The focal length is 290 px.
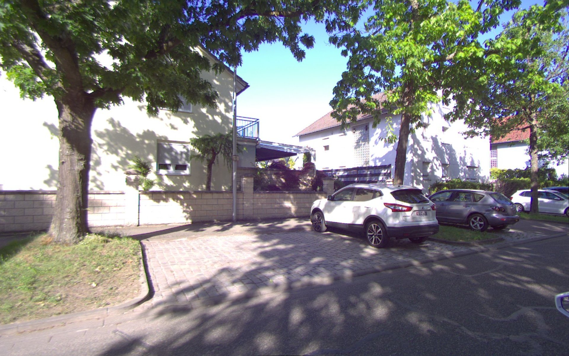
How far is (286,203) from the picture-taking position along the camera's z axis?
40.6 feet

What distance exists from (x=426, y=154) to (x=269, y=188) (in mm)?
14696

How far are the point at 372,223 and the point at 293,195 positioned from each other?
5262mm

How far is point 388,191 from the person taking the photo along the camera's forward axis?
7.49 m

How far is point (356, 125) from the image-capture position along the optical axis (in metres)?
25.2

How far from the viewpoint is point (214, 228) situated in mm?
9129

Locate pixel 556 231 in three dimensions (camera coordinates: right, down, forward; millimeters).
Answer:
(9644, 1761, 10432)

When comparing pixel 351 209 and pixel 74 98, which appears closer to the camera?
pixel 74 98

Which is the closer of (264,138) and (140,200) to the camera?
(140,200)

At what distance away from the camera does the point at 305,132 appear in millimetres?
31340

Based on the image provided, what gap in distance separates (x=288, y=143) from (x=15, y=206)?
11.1 m

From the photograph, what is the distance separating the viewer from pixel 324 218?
31.4 ft

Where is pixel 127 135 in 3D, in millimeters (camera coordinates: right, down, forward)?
(-6454, -1732, 11836)

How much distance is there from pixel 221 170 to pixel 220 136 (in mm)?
2006

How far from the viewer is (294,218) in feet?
37.7

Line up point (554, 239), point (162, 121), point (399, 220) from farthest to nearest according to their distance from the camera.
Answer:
point (162, 121)
point (554, 239)
point (399, 220)

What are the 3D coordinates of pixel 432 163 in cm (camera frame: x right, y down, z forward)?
(1099, -117, 2193)

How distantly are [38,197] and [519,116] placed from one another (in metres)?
22.1

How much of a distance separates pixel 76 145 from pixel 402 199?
7395 mm

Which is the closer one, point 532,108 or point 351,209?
point 351,209

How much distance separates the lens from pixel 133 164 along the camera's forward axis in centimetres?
1116

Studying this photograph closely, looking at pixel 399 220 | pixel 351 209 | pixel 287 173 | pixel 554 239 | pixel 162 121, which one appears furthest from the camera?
pixel 287 173

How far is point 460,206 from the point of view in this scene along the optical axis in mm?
11003
